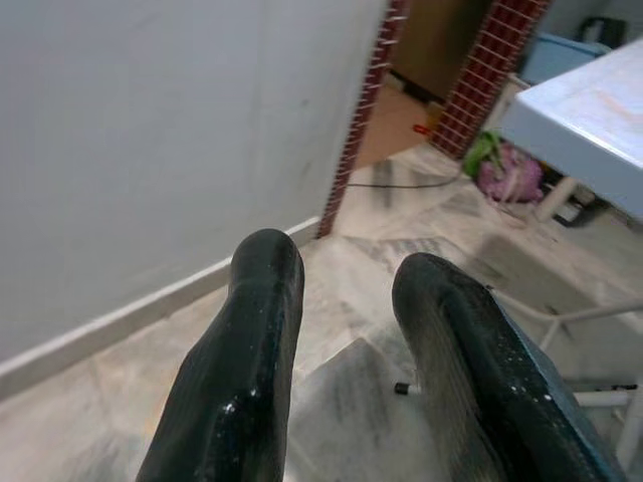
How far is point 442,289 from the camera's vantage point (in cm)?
7.6

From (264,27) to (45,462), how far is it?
86.2 cm

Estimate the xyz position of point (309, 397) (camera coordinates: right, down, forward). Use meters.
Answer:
(-0.032, 0.344, 0.920)

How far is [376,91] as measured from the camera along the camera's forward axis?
0.986 m

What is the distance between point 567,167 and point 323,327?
74.6cm

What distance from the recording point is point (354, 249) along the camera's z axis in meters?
1.272

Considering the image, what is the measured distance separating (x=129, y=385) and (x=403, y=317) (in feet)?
2.955

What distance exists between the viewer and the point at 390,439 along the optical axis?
35.56 inches

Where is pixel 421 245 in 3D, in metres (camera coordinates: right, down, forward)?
(0.327, 0.003, 1.369)

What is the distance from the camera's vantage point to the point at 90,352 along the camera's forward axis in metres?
0.859

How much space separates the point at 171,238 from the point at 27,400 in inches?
16.15

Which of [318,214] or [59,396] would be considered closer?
[59,396]

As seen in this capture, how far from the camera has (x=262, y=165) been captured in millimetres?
890

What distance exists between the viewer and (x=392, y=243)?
133.9 centimetres

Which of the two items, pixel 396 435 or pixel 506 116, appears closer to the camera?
pixel 506 116

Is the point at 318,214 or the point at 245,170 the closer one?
the point at 245,170

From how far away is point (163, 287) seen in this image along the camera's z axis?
0.918 meters

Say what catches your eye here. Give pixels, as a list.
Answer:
- pink bag (506, 176)
